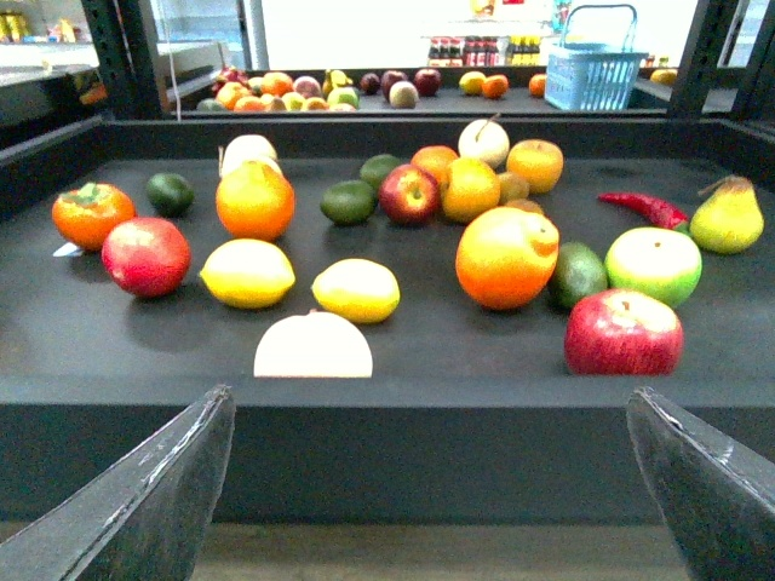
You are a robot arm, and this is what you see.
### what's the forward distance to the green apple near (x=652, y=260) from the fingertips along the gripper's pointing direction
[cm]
approx. 33.1 cm

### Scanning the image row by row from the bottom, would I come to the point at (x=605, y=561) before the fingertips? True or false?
true

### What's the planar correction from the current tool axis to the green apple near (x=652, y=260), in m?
0.238 m to the right; 0.126 m down

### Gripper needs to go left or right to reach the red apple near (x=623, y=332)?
right

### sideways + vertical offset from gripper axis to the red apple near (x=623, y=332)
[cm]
15.4 cm to the right; 11.8 cm down

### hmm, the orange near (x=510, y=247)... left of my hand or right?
right

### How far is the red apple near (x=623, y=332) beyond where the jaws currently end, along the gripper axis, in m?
approx. 0.199 m

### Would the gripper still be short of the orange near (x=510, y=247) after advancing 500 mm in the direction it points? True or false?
false

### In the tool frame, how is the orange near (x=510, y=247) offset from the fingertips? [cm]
10.1 cm to the right; 11.0 cm down; 32.3 cm forward

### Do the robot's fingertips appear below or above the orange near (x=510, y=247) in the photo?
below

